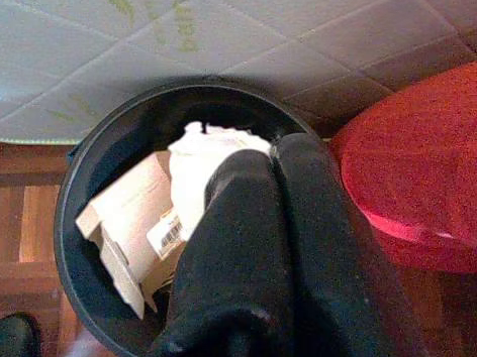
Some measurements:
**Starting at the round black bin located at (112, 327) in the picture, would you move down or up to reach the white barcode label located at (164, 236)? Answer in JSON.**
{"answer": "up"}

**Does the white barcode label located at (164, 236) span less than 10 centimeters in width? Answer in JSON.**
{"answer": true}

